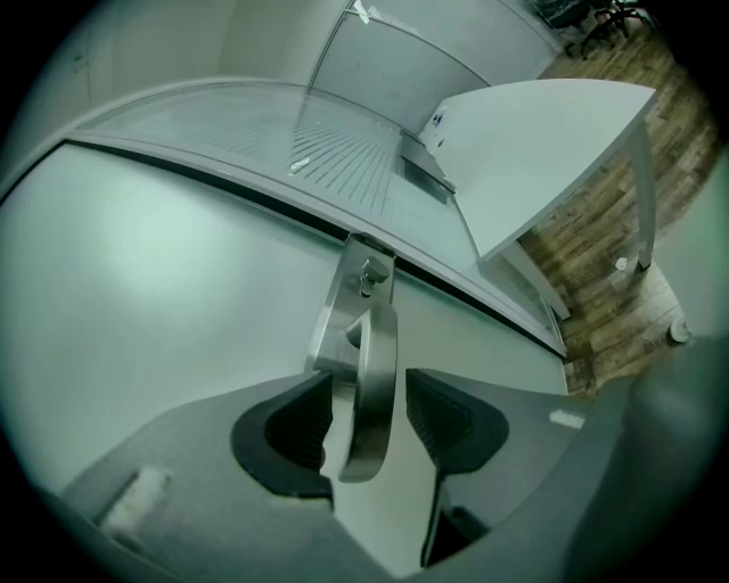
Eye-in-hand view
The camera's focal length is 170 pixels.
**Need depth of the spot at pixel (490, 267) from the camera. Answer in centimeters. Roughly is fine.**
42 centimeters

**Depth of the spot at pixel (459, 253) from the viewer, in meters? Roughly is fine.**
0.38 meters

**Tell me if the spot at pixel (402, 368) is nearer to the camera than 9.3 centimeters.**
No

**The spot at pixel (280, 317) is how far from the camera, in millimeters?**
145 millimeters

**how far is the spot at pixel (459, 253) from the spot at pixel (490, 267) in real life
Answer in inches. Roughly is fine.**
5 inches

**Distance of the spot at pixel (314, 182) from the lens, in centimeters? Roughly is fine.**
26 centimeters

